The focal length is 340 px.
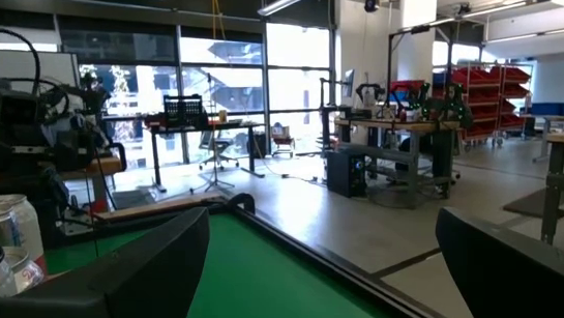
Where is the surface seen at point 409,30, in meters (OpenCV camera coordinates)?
(1.628, -1.635, 4.242)

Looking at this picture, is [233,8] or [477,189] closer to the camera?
[477,189]

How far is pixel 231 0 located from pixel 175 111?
6.924 feet

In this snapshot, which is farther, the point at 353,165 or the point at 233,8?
the point at 233,8

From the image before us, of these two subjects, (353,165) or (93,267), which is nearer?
(93,267)

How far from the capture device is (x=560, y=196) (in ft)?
6.891

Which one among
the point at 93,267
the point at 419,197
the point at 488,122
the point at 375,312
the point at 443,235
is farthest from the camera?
the point at 488,122

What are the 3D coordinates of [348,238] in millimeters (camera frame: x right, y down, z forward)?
(489, 586, 2427)

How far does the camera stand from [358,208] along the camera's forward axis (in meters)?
3.047

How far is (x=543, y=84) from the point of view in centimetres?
484.9

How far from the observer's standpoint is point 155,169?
399.6 cm

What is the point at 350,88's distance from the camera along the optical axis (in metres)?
4.639

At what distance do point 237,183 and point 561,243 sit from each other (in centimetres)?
308.0

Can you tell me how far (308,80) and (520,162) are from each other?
10.552 ft

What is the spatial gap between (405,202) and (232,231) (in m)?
2.807

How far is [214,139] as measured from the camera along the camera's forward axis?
4273 millimetres

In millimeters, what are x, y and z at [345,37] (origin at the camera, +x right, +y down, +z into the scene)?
(903, -1715, 4779)

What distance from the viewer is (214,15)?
15.399 feet

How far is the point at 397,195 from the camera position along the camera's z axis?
10.928ft

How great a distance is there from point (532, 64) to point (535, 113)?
0.973 metres

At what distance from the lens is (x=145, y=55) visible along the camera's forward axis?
442.5 centimetres

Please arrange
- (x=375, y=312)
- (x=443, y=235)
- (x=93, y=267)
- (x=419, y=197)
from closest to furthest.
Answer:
(x=93, y=267)
(x=443, y=235)
(x=375, y=312)
(x=419, y=197)

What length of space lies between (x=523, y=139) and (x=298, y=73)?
3838mm
